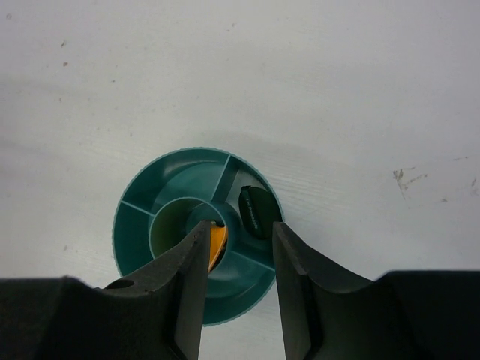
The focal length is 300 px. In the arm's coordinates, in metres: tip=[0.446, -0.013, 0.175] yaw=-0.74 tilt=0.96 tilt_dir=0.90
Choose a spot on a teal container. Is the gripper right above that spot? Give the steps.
Teal container: pixel (189, 187)
Spot straight below the gripper: (253, 223)
Error right in the image: about -0.073 m
Error up in the image: about 0.039 m
Image right, in the arm's axes = (cos(yaw), sin(yaw)) = (cos(-0.74), sin(-0.74)) = (0.738, -0.674)
Image up, in the arm's axes = (-sin(yaw), cos(yaw)) = (0.674, 0.738)
Move = error right * image right + error up * image up = -0.073 * (0.738, -0.674) + 0.039 * (0.674, 0.738) = (-0.028, 0.078) m
New position = tip + move = (0.446, -0.013) + (-0.028, 0.078) = (0.418, 0.065) m
Length of the move = sqrt((-0.028)^2 + 0.078^2) = 0.083 m
Lined up (within 0.02 m)? 0.083 >= 0.02, so no
